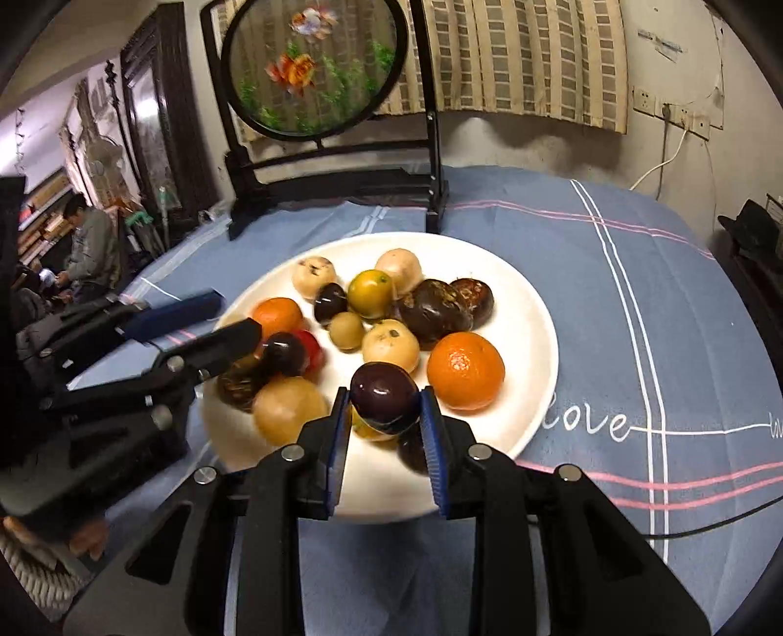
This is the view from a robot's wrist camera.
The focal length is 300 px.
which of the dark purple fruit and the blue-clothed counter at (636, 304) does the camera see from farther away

The blue-clothed counter

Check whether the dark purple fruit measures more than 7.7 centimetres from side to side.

No

